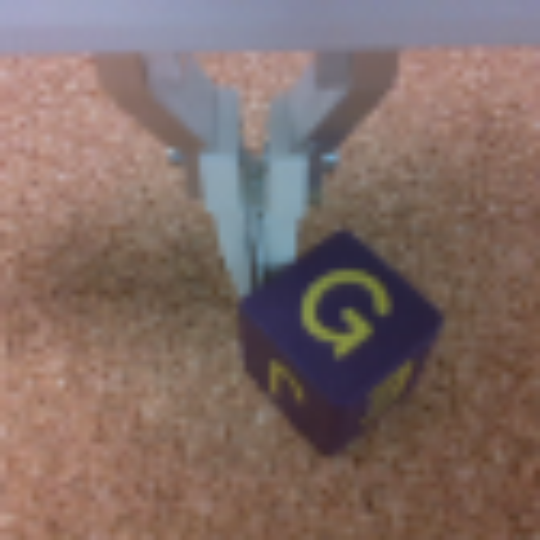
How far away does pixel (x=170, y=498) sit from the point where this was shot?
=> The depth is 16.1 centimeters.
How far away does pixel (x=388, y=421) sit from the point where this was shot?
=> The depth is 17.3 centimeters.
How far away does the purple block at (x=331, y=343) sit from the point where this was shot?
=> The depth is 14.5 centimeters.
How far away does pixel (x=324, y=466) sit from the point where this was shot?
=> The depth is 16.6 centimeters.
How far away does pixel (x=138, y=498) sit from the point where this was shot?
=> The depth is 16.1 centimeters.
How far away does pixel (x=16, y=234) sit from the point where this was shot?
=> The depth is 20.3 centimeters.
